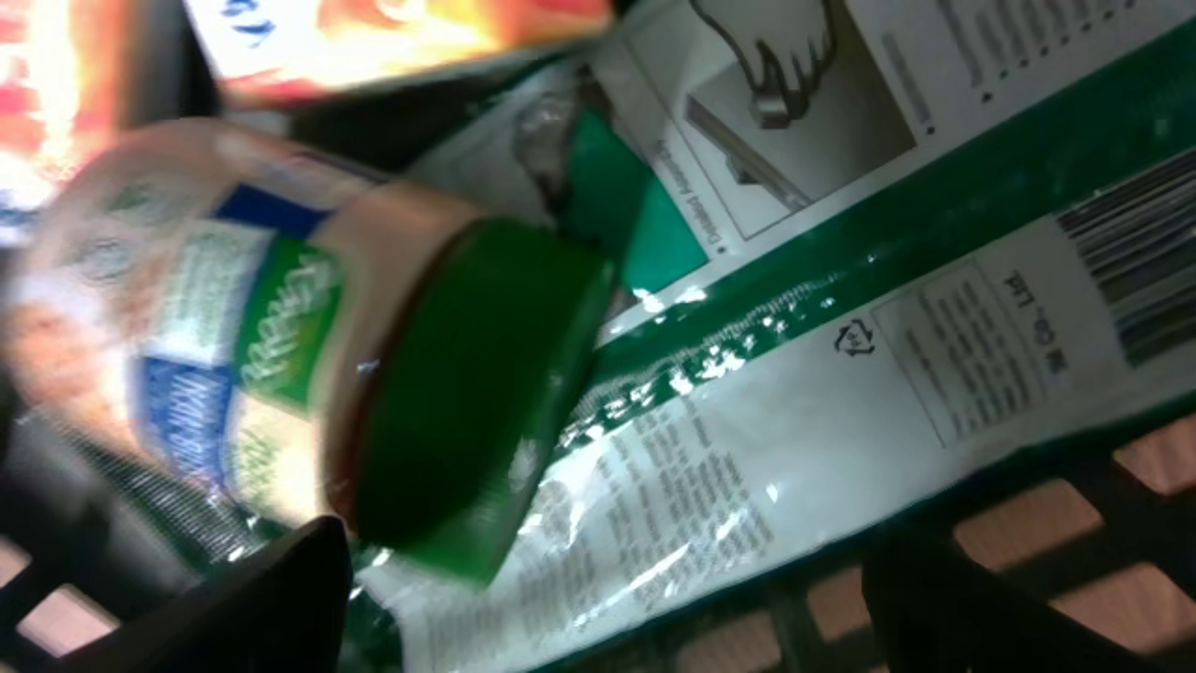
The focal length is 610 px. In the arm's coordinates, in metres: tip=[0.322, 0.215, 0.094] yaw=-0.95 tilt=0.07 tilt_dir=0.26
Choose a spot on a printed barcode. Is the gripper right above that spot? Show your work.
Printed barcode: pixel (1131, 227)
Where the gripper would land: (594, 391)
Error right in the image ≈ 0.102 m
Error up in the image ≈ 0.044 m
Image right, in the arm's axes = (cos(yaw), sin(yaw)) = (cos(-0.95), sin(-0.95)) = (0.582, -0.813)
Image up, in the arm's axes = (-sin(yaw), cos(yaw)) = (0.813, 0.582)
Move = error right × image right + error up × image up = 0.102 × (0.582, -0.813) + 0.044 × (0.813, 0.582) = (0.095, -0.057) m
New position = tip + move = (0.322, 0.215) + (0.095, -0.057) = (0.417, 0.158) m
Distance to move = √(0.095² + (-0.057)²) = 0.111 m
Lined up (within 0.02 m)? 0.111 ≥ 0.02, so no
